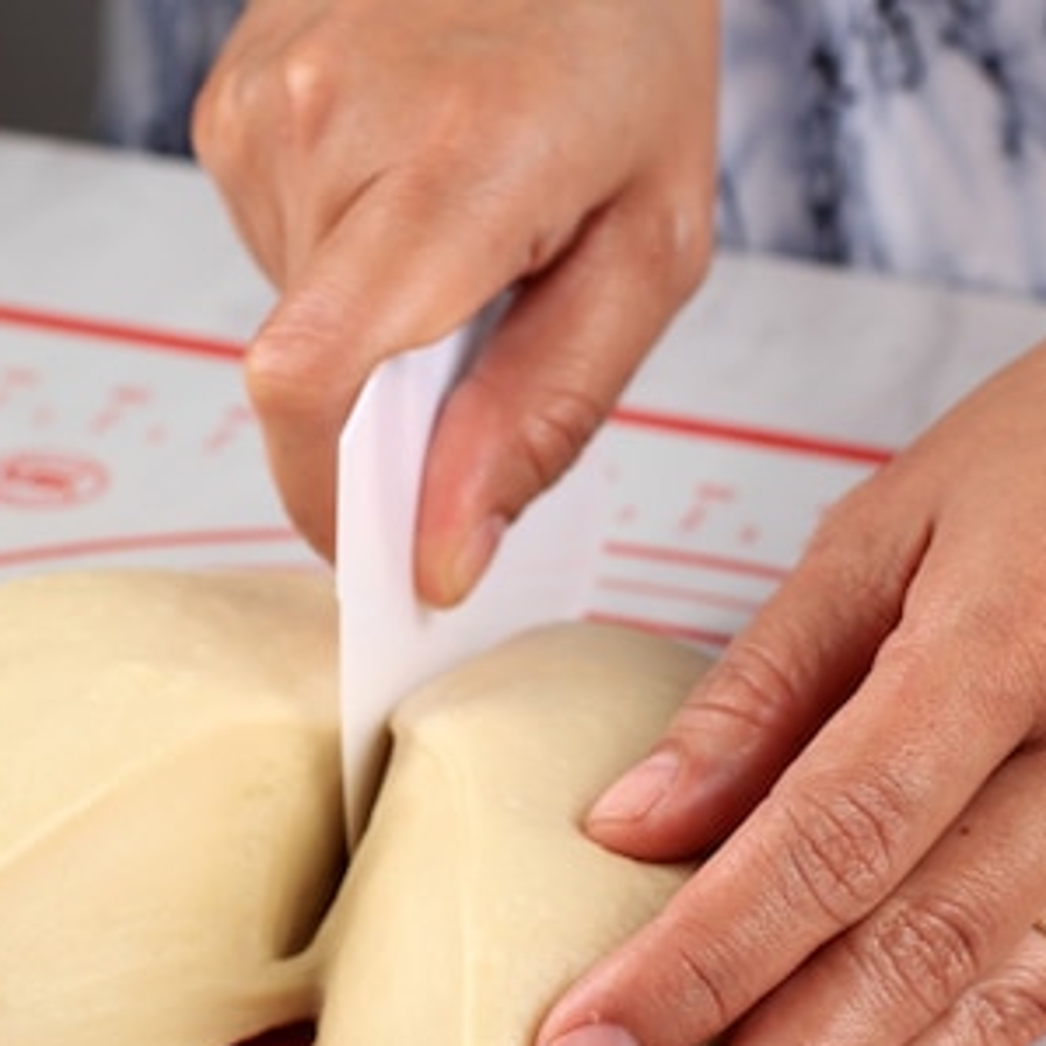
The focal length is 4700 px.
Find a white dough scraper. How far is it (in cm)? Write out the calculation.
Location: (386, 557)
Endpoints: (358, 837), (484, 313)
Apparent size = √((484 − 358)² + (837 − 313)²) = 539 px
True size ≈ 7.2 cm
Depth = focal length × true size ÷ apparent size = 4700 × 7.2 ÷ 539 = 62.8 cm
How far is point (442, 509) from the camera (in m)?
0.63
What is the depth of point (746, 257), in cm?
86.7
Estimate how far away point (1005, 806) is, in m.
0.59
